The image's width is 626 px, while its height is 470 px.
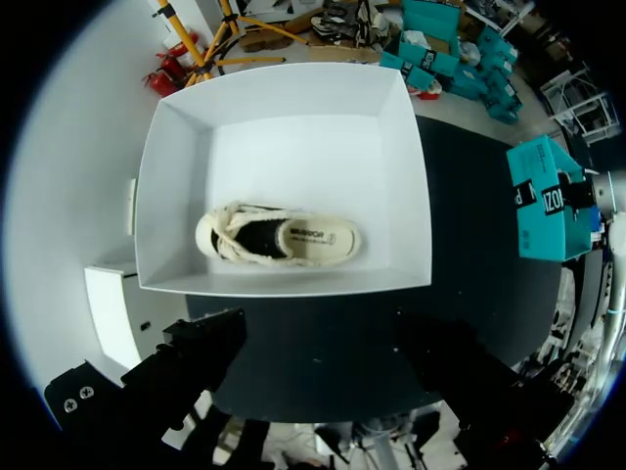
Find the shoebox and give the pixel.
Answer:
[543, 210]

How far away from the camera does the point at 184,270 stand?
1.050ft

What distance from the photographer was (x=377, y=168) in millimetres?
340

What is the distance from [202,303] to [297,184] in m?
0.287

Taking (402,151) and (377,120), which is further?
(377,120)

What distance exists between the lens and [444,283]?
34.7 centimetres

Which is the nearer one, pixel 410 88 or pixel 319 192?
pixel 319 192

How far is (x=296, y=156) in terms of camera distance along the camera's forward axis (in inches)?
13.33

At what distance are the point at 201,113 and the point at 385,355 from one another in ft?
1.889

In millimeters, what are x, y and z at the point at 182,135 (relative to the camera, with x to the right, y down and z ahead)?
(-254, -196, 286)

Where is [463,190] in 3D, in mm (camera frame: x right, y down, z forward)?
(300, -105, 347)

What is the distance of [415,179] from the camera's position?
22.9 cm

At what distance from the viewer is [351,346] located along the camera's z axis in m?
0.346

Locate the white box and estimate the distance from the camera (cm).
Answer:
[167, 196], 27.2 cm

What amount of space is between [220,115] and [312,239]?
0.944 feet

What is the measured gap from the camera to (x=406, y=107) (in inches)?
8.37

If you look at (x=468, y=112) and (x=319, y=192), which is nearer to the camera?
(x=319, y=192)

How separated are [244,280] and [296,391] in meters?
0.271

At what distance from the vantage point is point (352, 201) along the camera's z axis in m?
0.340
